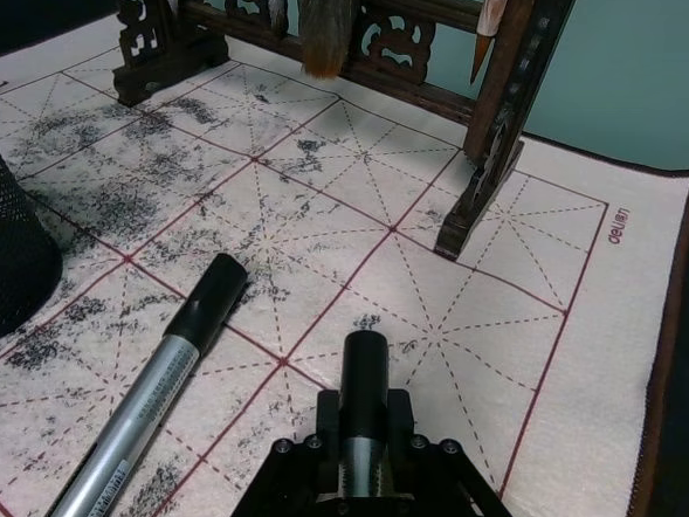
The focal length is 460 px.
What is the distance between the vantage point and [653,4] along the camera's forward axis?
0.263 meters

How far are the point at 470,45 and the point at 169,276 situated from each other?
254 millimetres

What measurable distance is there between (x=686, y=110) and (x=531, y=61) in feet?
0.501

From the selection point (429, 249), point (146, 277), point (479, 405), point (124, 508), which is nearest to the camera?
point (124, 508)

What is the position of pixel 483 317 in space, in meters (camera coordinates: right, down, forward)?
(0.068, 0.029, 0.224)

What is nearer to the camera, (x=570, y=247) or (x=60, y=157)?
(x=570, y=247)

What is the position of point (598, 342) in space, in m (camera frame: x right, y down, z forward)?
(0.120, 0.040, 0.217)

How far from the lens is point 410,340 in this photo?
0.213 m

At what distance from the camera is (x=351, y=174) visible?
291 mm

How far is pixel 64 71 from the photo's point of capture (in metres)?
0.356

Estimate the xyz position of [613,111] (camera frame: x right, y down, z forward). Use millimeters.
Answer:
(179, -98, 305)

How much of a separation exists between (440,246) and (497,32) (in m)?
0.106

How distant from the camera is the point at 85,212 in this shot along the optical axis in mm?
255

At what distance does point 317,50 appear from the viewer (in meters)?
0.243

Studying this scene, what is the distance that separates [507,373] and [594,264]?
9.3 centimetres

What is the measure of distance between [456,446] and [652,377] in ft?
0.391

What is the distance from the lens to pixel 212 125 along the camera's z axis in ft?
1.044

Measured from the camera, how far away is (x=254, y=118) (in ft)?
1.072

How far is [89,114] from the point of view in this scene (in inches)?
12.58

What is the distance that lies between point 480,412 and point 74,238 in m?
0.220

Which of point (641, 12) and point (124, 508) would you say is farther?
point (641, 12)

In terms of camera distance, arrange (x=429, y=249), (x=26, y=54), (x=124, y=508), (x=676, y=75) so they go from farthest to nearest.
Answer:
(x=26, y=54)
(x=676, y=75)
(x=429, y=249)
(x=124, y=508)

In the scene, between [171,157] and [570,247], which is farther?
[171,157]
